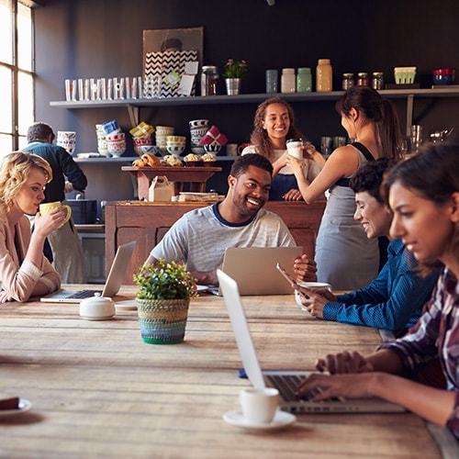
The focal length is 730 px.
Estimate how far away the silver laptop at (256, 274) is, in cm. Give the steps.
Opposite edges: (221, 269), (293, 269)
Actual span ≈ 26.9 cm
Span in the image = 293 − 221 = 72 px
Distance = focal length × actual span / span in the image = 730 × 26.9 / 72 = 272.7 cm
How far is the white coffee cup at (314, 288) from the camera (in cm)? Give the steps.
Opposite edges: (294, 291), (331, 291)
Actual span ≈ 13.1 cm
Span in the image = 331 − 294 = 37 px
Distance = focal length × actual span / span in the image = 730 × 13.1 / 37 = 258.5 cm
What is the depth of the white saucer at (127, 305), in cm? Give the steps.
Opposite edges: (114, 305), (136, 305)
Actual span ≈ 7.7 cm
Span in the image = 136 − 114 = 22 px
Distance = focal length × actual span / span in the image = 730 × 7.7 / 22 = 255.5 cm
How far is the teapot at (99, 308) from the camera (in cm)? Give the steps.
Opposite edges: (79, 306), (115, 307)
Actual span ≈ 11.5 cm
Span in the image = √((115 − 79)² + (307 − 306)²) = 36 px
Distance = focal length × actual span / span in the image = 730 × 11.5 / 36 = 233.2 cm
